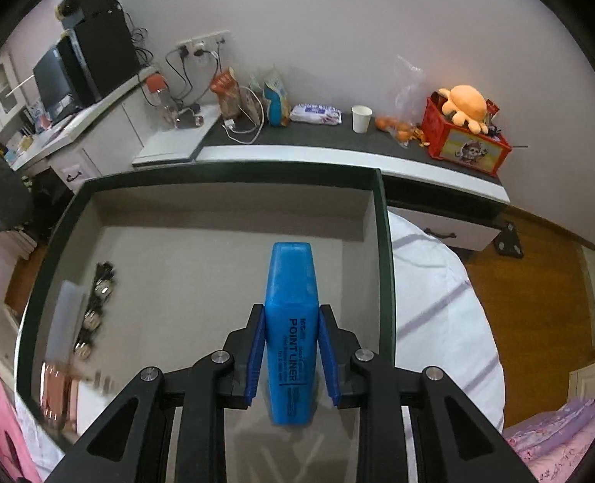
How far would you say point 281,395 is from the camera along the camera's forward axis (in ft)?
0.344

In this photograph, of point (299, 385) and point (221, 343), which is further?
point (221, 343)

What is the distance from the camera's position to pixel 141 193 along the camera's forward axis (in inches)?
6.90

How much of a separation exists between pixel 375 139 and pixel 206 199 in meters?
0.753

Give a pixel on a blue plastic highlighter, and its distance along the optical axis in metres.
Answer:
(291,328), 0.103 metres

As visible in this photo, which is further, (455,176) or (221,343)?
(455,176)

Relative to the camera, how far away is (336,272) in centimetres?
16.5

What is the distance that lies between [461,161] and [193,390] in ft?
3.147

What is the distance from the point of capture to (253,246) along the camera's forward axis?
179 millimetres

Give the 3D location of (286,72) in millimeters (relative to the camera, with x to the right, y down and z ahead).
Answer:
(-37, -649, 743)

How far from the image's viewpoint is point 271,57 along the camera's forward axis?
0.690 m

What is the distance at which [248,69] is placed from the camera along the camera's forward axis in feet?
2.424

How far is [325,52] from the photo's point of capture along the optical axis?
64.8 centimetres

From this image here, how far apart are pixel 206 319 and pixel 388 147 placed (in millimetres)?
792

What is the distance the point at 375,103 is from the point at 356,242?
33.65 inches

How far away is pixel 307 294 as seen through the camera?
10.6 cm

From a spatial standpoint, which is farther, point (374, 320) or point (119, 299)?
point (119, 299)

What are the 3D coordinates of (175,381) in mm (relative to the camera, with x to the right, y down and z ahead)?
(-41, 46, 62)
